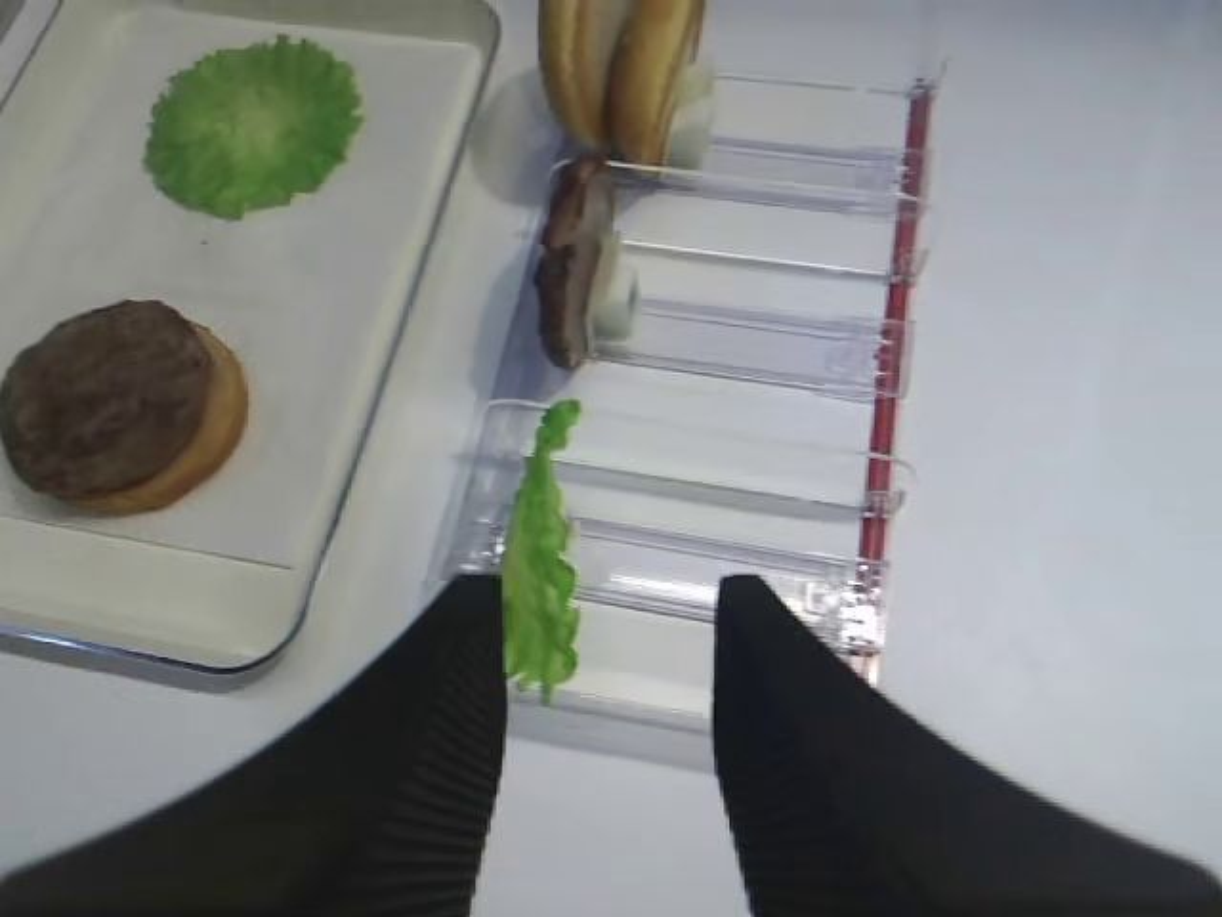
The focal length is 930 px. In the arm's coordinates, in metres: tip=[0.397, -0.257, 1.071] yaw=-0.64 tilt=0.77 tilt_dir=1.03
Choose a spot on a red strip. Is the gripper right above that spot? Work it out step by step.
Red strip: at (871, 549)
Going straight down, the gripper lands at: (672, 751)
Error right in the picture ≈ 0.087 m
Error up in the picture ≈ 0.082 m
Picture right, in the arm's axes = (cos(yaw), sin(yaw)) = (cos(-0.64), sin(-0.64)) = (0.802, -0.597)
Picture up, in the arm's axes = (-sin(yaw), cos(yaw)) = (0.597, 0.802)
Move = error right * picture right + error up * picture up = 0.087 * (0.802, -0.597) + 0.082 * (0.597, 0.802) = (0.119, 0.014) m
Goal = tip + move = (0.397, -0.257) + (0.119, 0.014) = (0.516, -0.243) m
Length of the move = sqrt(0.119^2 + 0.014^2) = 0.120 m
Lined up (within 0.02 m)? 0.120 >= 0.02, so no
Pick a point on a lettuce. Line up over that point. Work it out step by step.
Lettuce: at (537, 574)
Going straight down, the gripper lands at: (672, 751)
Error right in the picture ≈ -0.044 m
Error up in the picture ≈ 0.054 m
Picture right, in the arm's axes = (cos(yaw), sin(yaw)) = (cos(-0.64), sin(-0.64)) = (0.802, -0.597)
Picture up, in the arm's axes = (-sin(yaw), cos(yaw)) = (0.597, 0.802)
Move = error right * picture right + error up * picture up = -0.044 * (0.802, -0.597) + 0.054 * (0.597, 0.802) = (-0.003, 0.070) m
Goal = tip + move = (0.397, -0.257) + (-0.003, 0.070) = (0.394, -0.187) m
Length of the move = sqrt((-0.003)^2 + 0.070^2) = 0.070 m
Lined up before moving (within 0.02 m)? 0.070 >= 0.02, so no
